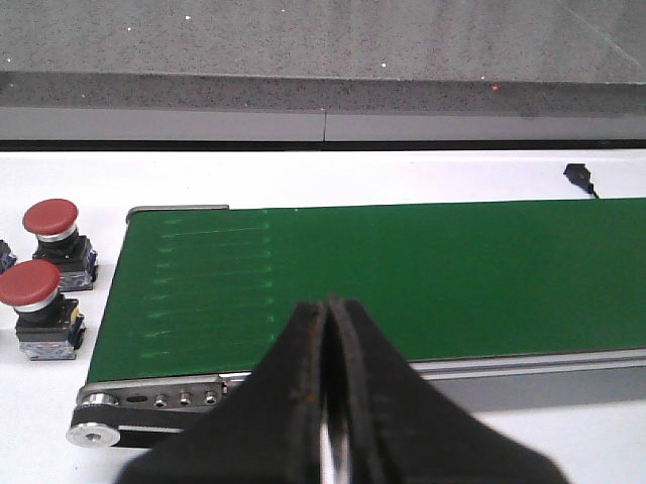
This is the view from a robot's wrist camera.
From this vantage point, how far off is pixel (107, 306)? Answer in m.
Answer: 0.326 m
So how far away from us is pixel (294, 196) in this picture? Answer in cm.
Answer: 52.9 cm
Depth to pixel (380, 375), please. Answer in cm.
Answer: 8.0 cm
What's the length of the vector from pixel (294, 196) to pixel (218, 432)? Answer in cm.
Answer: 46.8 cm
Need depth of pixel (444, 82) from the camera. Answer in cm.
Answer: 54.4 cm
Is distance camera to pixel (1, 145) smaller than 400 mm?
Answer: no
